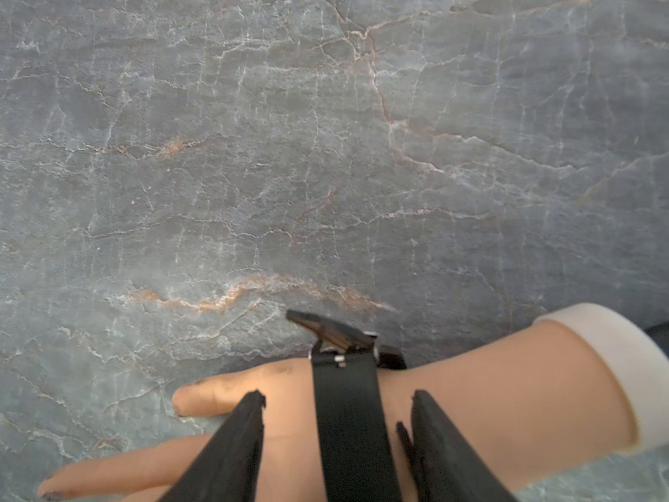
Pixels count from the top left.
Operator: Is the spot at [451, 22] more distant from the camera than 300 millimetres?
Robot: Nope
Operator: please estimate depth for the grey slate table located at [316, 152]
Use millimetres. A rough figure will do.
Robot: About 180 millimetres
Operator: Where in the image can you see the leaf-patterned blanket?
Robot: Leaf-patterned blanket not found
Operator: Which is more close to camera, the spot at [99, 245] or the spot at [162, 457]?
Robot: The spot at [162, 457]
